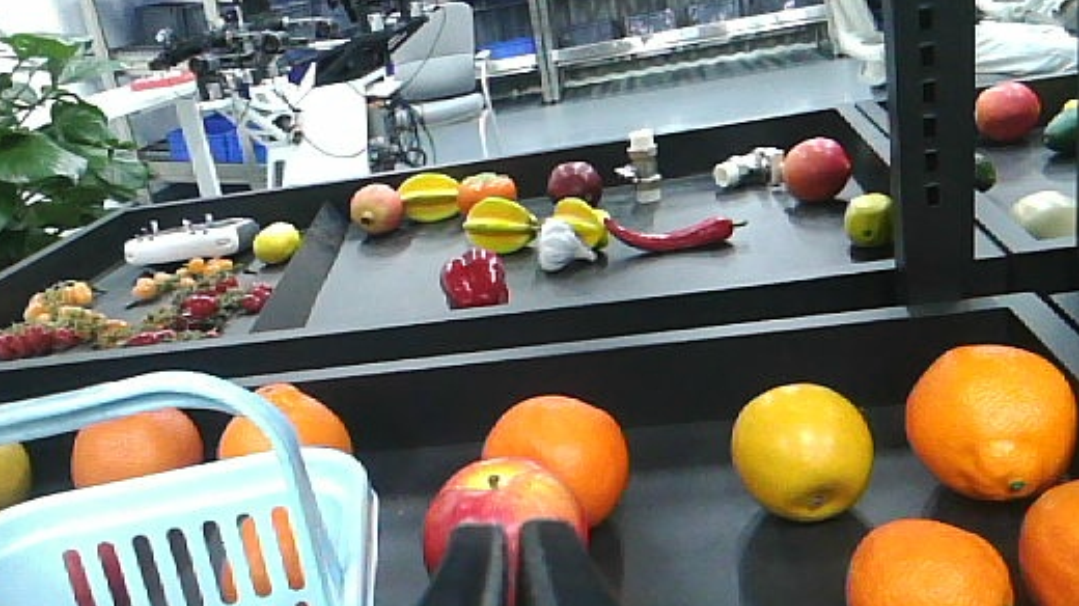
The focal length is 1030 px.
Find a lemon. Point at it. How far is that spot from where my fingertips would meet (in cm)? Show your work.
Where the fingertips would meet: at (508, 604), depth ≈ 12.0 cm
Lemon: at (801, 441), depth ≈ 60.4 cm
Ahead = object depth - fingertip depth = 60.4 - 12.0 = 48.4 cm
Right of the fingertips ≈ 17.1 cm
Down from the fingertips ≈ 2.5 cm
Straight-line distance = sqrt(ahead^2 + right^2 + down^2) = sqrt(48.4^2 + 17.1^2 + 2.5^2) = 51.4 cm
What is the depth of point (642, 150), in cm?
140.7
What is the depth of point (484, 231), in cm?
131.1
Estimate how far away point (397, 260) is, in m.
1.382
